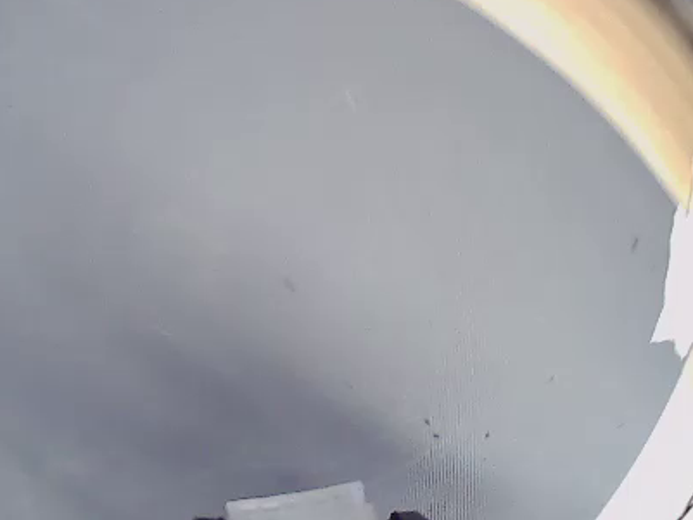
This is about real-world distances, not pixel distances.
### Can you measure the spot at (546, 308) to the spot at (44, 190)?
135mm.

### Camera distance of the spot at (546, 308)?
115mm.

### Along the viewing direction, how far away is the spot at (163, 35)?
104mm.

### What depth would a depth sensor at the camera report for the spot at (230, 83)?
106mm.

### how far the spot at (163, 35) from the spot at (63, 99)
33mm.

